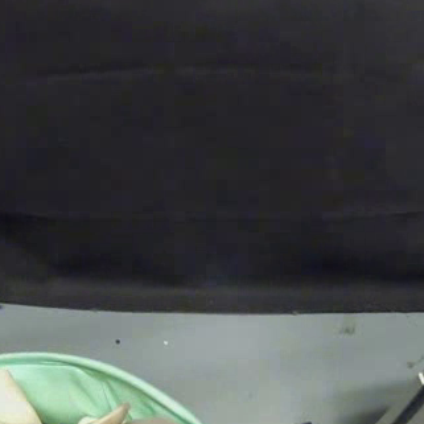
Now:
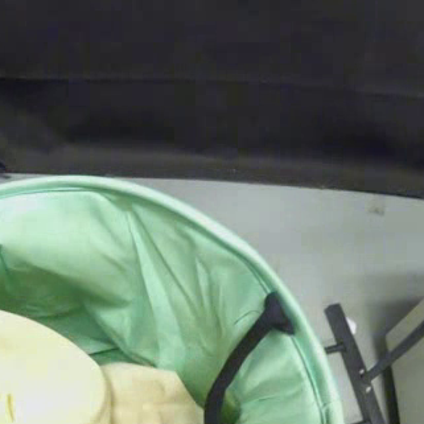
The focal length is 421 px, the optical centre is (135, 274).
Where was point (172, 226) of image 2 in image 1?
[134, 394]
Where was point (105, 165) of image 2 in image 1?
[92, 299]
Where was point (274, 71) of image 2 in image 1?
[243, 207]
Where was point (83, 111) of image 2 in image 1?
[69, 247]
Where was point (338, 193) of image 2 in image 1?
[309, 313]
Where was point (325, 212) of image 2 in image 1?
[296, 333]
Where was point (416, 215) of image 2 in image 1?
[386, 326]
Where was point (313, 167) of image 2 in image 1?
[284, 291]
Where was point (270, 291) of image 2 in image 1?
out of view
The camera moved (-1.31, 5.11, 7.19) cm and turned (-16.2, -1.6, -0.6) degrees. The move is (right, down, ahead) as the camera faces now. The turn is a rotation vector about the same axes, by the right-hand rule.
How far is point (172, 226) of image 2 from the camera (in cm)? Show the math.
In image 1: (134, 394)
Lens distortion: too large to triangulate
Estimated depth ≈ 26.6 cm
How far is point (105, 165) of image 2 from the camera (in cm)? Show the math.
In image 1: (92, 299)
Lens distortion: too large to triangulate
Estimated depth ≈ 87.4 cm
